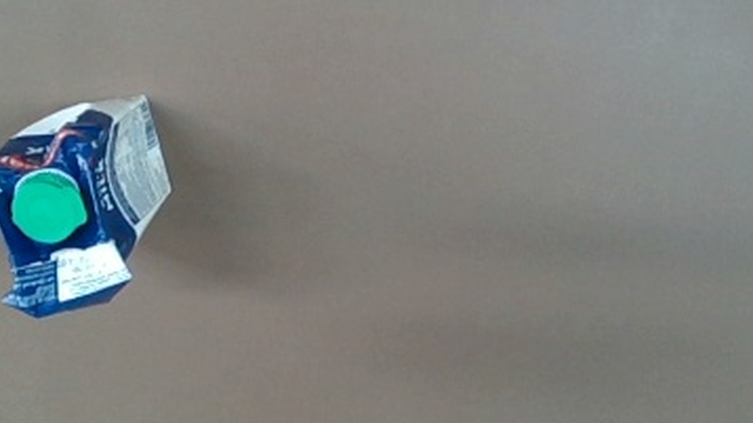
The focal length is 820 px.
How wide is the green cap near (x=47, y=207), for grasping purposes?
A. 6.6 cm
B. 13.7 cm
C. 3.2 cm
C.

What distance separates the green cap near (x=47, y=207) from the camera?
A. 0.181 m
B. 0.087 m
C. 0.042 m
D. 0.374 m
D.

